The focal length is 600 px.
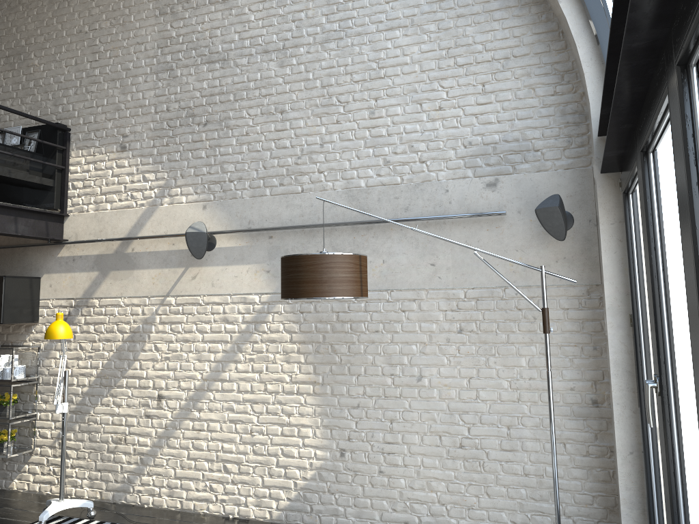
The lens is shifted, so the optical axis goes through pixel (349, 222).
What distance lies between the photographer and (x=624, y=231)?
11.9ft

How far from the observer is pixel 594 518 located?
382cm

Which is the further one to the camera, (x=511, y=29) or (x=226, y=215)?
(x=226, y=215)

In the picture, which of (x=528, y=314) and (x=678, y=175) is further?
(x=528, y=314)

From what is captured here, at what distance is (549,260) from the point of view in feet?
13.4

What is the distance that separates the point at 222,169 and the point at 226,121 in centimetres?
42

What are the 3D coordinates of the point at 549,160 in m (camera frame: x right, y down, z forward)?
(1.38, -0.43, 4.17)

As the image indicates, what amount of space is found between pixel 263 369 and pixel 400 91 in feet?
7.90

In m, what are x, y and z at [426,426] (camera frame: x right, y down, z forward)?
(0.55, 1.43, 4.25)

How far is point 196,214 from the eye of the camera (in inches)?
202

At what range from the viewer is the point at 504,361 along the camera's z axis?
4.12 meters

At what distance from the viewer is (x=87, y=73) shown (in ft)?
18.9

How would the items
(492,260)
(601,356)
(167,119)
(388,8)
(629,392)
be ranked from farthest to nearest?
1. (167,119)
2. (388,8)
3. (492,260)
4. (601,356)
5. (629,392)

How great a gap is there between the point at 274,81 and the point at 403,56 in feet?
3.64

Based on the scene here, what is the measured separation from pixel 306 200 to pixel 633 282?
243 centimetres

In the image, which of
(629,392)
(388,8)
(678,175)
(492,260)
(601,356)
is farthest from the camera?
(388,8)

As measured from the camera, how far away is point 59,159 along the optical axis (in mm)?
5656

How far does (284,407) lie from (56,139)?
10.8 feet

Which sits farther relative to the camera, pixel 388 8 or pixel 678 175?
pixel 388 8

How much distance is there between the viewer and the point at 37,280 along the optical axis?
5631 millimetres

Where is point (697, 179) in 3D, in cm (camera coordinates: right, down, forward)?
(89, -11, 154)

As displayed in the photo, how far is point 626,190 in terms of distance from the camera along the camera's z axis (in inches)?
135

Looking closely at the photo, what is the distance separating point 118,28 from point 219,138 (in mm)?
1634
